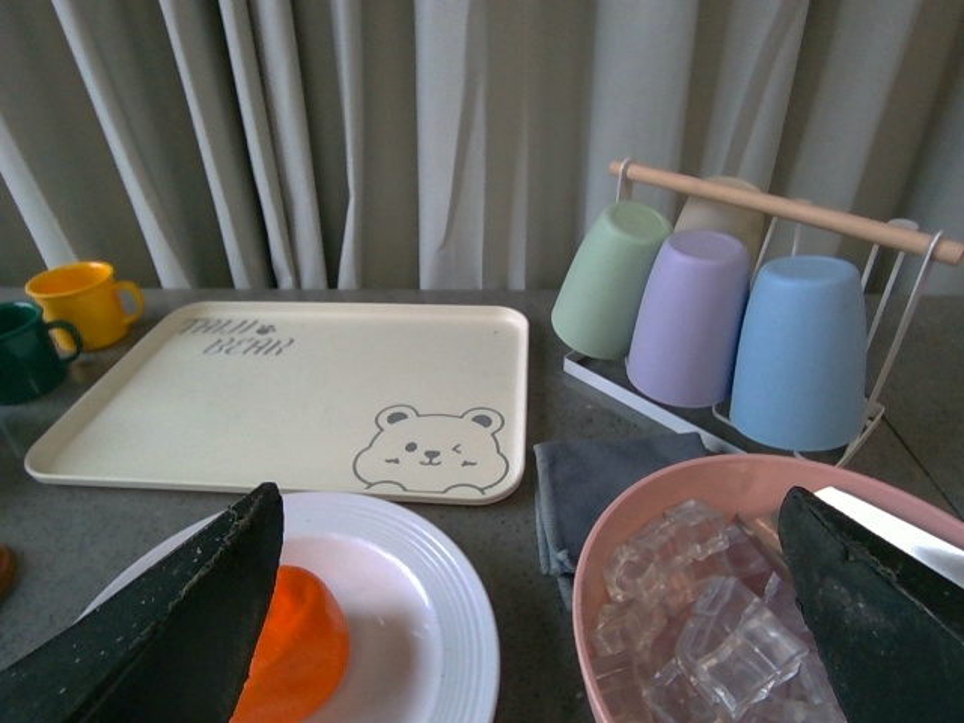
Measured horizontally, which side edge of the photo is a longer distance from the orange @ 298,661: left or right?
Answer: right
Gust hitting the orange @ 298,661 on its outward-facing side: would it move left or right in the photo?
Answer: right
